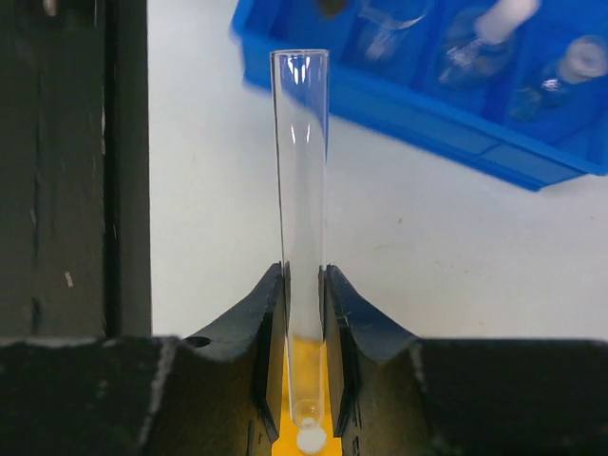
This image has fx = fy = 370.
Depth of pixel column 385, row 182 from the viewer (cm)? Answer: Estimated at 38.6 cm.
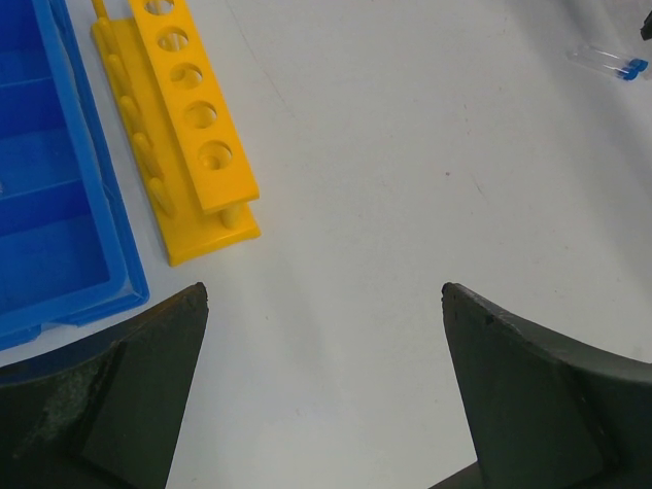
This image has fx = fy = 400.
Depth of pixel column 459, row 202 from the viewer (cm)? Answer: Estimated at 39.8 cm.
